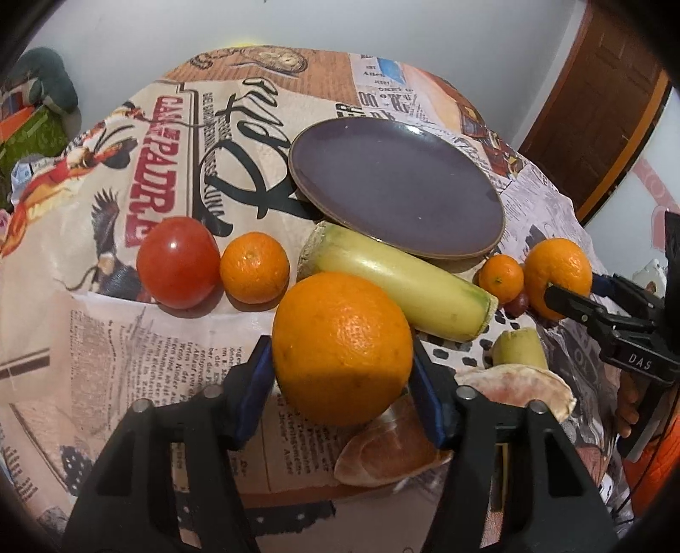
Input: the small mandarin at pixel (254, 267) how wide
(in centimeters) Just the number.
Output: 3.6
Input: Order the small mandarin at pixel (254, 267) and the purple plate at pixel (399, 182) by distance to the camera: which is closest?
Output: small mandarin
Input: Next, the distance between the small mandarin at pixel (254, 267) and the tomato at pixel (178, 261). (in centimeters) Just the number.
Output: 3.8
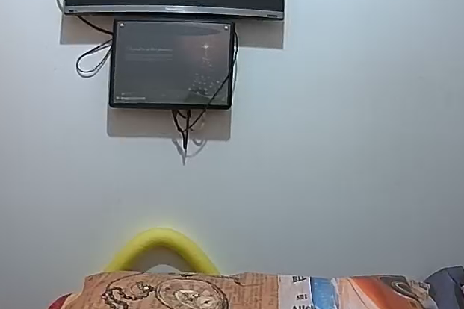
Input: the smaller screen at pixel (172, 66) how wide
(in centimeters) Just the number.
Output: 38.7
